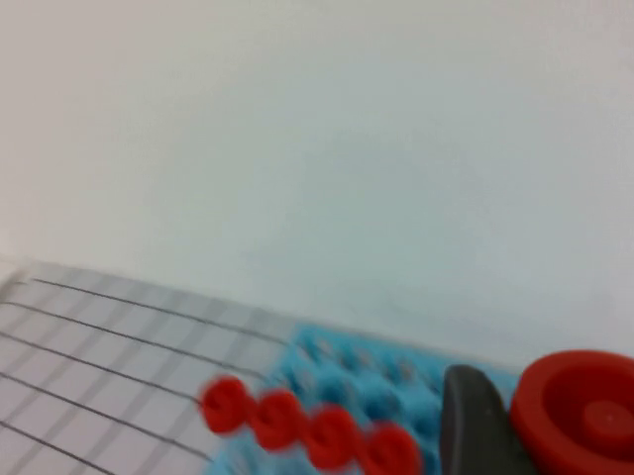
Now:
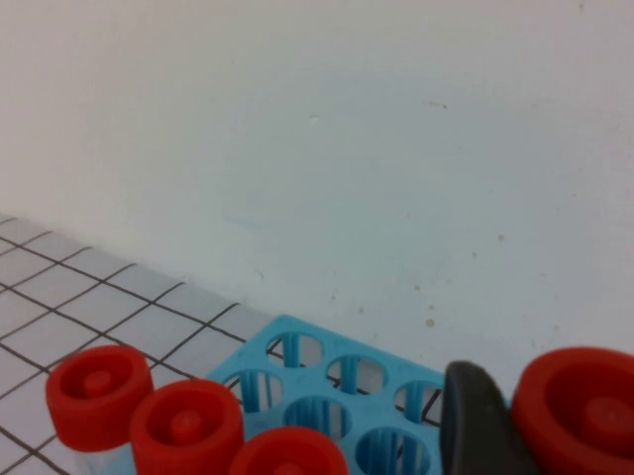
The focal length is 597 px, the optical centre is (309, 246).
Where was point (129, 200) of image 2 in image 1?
[181, 256]
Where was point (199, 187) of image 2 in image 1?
[232, 245]
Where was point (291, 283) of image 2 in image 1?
[306, 300]
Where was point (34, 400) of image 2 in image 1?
[154, 406]
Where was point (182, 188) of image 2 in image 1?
[220, 247]
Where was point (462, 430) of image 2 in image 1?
on the gripper
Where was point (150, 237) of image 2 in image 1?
[200, 278]
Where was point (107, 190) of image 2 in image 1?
[164, 251]
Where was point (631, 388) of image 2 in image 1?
on the gripper
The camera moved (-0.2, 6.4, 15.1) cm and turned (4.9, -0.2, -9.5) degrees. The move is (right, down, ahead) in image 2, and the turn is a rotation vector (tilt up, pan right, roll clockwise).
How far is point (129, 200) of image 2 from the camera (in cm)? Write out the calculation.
Match in image 1: (181, 256)
Lens distortion: small
Without the rotation = (181, 256) rotated by (-4.9, 0.2, 9.5) degrees = (179, 286)
Shift in y = 286 − 200 = 86 px
Pixels from centre = 286 − 246 = 40 px
Depth = (focal length × move down − pixels from centre × move ahead) / shift = (597 × 6.4 − 40 × 15.1) / 86 = (3820.8 − 604) / 86 = 3216.8 / 86 = 37.4 cm
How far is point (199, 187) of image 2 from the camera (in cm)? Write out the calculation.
Match in image 1: (232, 245)
Lens distortion: small
Without the rotation = (232, 245) rotated by (-4.9, 0.2, 9.5) degrees = (231, 283)
Shift in y = 283 − 187 = 96 px
Pixels from centre = 283 − 246 = 37 px
Depth = (focal length × move down − pixels from centre × move ahead) / shift = (597 × 6.4 − 37 × 15.1) / 96 = (3820.8 − 558.7) / 96 = 3262.1 / 96 = 34.0 cm
